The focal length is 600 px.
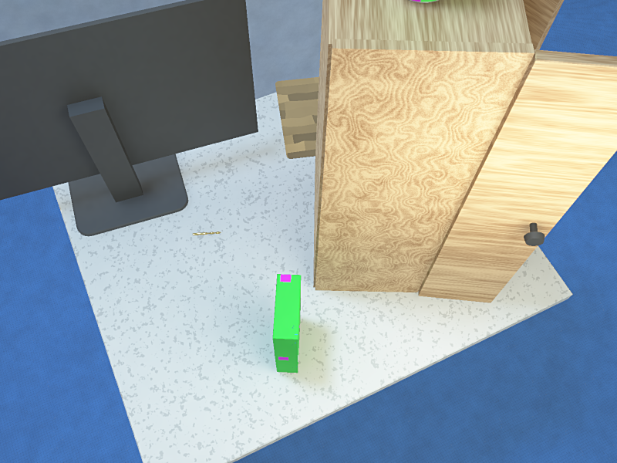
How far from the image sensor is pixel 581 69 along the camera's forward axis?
56.6 cm

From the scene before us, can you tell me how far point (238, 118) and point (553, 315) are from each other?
1.473 meters

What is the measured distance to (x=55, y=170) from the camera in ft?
3.553

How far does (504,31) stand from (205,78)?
1.851ft

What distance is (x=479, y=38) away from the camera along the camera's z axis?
0.573 metres

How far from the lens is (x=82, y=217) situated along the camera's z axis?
116.7 centimetres

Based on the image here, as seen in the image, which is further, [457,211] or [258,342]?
[258,342]

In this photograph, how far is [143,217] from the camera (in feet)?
3.833

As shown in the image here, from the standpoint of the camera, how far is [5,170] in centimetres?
103.8

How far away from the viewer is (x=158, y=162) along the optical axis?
4.027 feet

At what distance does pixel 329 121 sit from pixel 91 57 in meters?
0.436

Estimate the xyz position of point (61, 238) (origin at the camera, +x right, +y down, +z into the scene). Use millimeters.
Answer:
(-907, 27, 2199)

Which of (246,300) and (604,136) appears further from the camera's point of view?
(246,300)

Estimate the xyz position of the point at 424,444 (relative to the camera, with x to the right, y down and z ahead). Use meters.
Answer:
(0.367, 0.671, 1.893)

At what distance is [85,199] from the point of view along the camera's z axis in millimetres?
1185

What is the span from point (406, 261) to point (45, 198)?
1738 mm

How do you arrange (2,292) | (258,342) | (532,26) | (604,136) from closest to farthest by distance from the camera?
1. (604,136)
2. (532,26)
3. (258,342)
4. (2,292)

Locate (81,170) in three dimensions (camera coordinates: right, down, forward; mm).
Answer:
(-419, -113, 1105)

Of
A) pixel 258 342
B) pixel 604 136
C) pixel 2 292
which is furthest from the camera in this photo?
pixel 2 292

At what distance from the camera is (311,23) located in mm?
1591

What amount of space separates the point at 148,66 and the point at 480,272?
63.0cm

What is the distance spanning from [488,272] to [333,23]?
0.560 m

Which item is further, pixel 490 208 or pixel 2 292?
pixel 2 292
